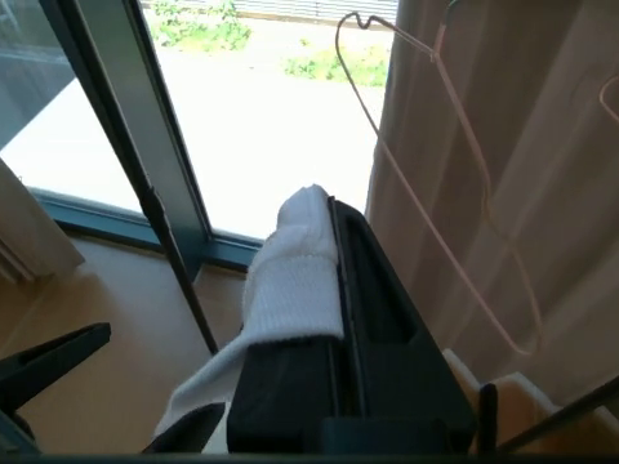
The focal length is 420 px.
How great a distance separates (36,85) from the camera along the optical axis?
1055 millimetres

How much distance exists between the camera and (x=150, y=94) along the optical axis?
3.322ft

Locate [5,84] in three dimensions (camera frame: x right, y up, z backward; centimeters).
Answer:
(-80.5, 39.2, -106.8)

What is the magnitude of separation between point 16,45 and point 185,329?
918 mm

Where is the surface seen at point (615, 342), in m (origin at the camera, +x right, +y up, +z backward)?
(0.624, -0.225, -0.870)

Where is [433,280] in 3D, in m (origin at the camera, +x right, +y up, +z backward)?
(0.244, -0.095, -0.831)

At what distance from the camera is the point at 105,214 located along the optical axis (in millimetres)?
1533

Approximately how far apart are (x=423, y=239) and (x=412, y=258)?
7.2cm

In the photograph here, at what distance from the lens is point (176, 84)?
96.1 cm

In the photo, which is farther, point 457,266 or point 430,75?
point 457,266

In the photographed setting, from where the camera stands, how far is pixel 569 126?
1.708 ft

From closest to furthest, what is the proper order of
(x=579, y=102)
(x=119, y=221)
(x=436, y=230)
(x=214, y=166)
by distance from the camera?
(x=579, y=102) < (x=436, y=230) < (x=214, y=166) < (x=119, y=221)

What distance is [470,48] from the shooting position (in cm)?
48.8

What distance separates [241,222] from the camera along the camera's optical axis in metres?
1.347

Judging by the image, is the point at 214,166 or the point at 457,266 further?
the point at 214,166

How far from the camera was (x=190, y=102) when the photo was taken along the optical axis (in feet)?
3.259

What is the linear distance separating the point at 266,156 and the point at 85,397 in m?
0.915

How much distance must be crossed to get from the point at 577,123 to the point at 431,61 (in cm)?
19.1

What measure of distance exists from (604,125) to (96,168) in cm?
128.8

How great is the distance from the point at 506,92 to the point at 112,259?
1449 millimetres

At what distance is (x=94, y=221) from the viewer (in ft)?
5.035

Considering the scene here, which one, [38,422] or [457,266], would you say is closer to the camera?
[457,266]

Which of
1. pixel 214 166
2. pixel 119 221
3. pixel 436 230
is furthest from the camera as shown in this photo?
pixel 119 221
